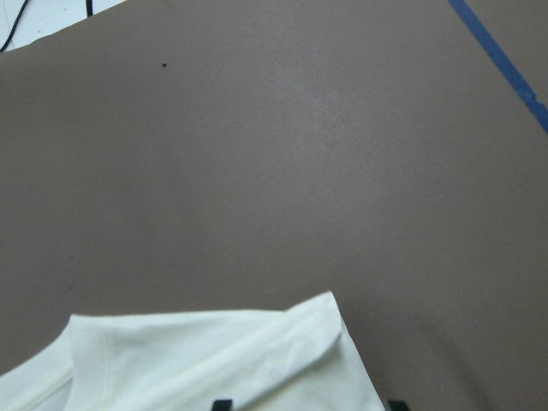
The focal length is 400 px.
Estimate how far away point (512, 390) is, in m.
0.206
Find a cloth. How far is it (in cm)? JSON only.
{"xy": [292, 359], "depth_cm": 21.6}
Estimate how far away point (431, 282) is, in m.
0.228
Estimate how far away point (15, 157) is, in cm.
29.4
